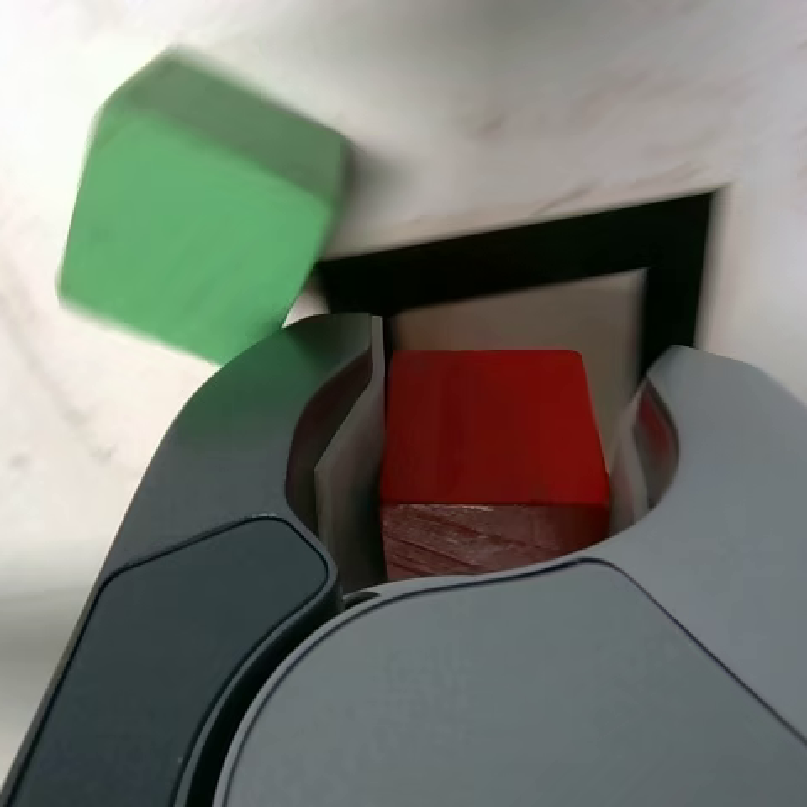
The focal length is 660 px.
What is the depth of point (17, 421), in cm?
18.1
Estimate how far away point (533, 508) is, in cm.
10.4
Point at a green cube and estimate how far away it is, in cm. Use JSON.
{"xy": [200, 209], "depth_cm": 10.8}
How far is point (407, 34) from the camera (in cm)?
12.2
